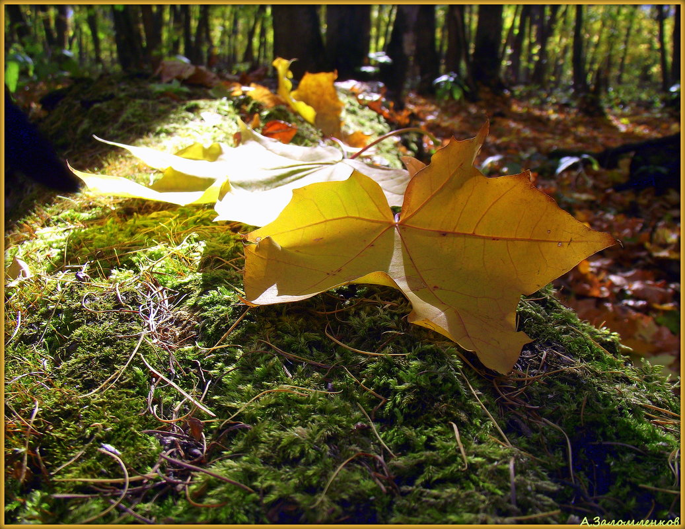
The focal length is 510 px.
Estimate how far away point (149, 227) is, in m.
0.245
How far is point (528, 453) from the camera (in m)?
0.158
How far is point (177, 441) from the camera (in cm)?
16.0
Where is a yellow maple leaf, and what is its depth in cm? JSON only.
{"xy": [425, 248], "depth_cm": 18.5}
